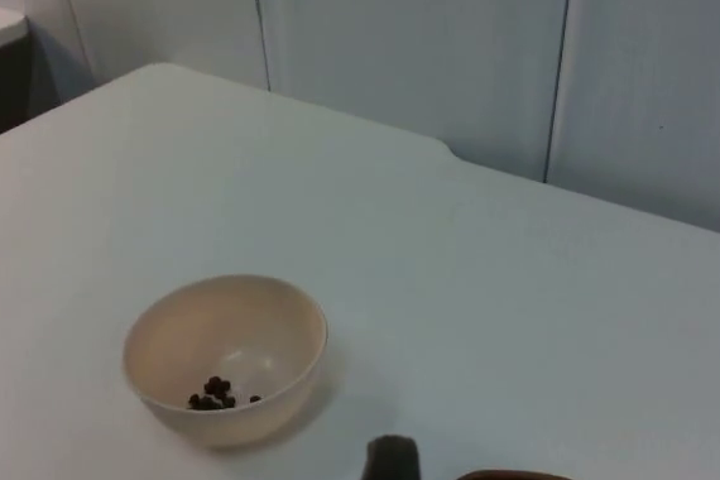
Question: Can I get the width of the bowl?
a. 14 cm b. 25 cm
Answer: a. 14 cm

